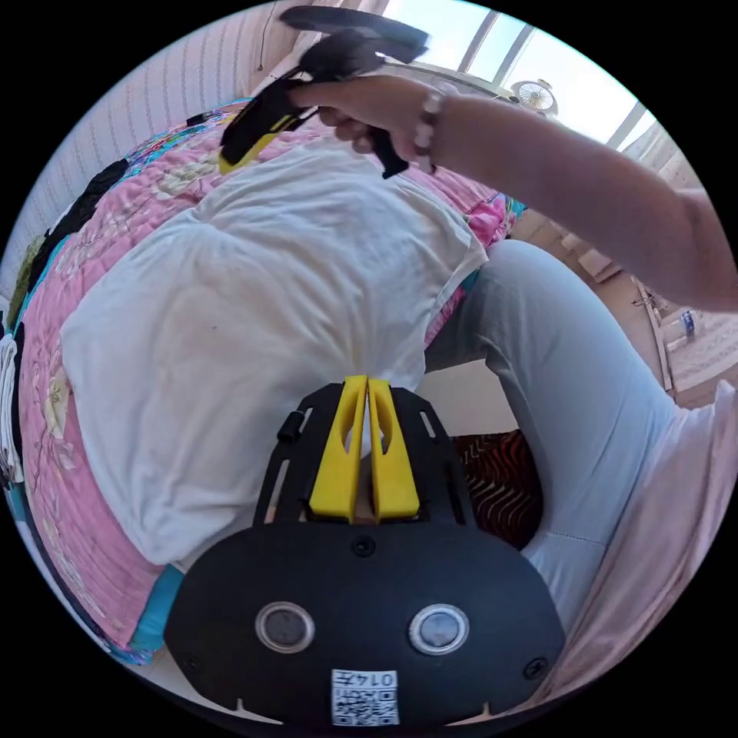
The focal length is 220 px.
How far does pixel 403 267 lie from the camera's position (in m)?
0.195

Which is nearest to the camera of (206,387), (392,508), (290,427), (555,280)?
(392,508)

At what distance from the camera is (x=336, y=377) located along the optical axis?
0.169 m

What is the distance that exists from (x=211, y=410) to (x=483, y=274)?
1.177ft

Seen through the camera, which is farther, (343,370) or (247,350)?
(343,370)

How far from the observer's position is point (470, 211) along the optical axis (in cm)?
26.0

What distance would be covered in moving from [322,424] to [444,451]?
5.1 cm

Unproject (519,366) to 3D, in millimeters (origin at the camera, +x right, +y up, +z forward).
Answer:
(180, 14, 228)

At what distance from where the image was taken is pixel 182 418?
0.114m

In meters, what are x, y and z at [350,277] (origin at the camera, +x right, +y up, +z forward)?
(-0.018, 0.083, 0.169)

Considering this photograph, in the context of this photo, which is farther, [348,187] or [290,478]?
[348,187]

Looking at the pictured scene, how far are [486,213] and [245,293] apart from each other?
1.243 feet

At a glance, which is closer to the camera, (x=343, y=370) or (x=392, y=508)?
(x=392, y=508)

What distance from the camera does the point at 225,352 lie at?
131mm

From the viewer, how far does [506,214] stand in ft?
1.131

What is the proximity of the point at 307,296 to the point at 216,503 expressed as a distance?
0.174 meters

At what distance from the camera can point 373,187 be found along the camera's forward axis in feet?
0.669

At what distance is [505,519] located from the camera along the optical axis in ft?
0.636

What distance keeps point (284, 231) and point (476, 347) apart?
12.12 inches

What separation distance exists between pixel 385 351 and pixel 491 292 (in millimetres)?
197

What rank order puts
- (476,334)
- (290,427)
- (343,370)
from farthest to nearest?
(476,334) → (343,370) → (290,427)

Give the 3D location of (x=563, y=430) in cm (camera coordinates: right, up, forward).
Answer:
(19.5, -5.5, 16.5)

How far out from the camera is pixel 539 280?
8.40 inches
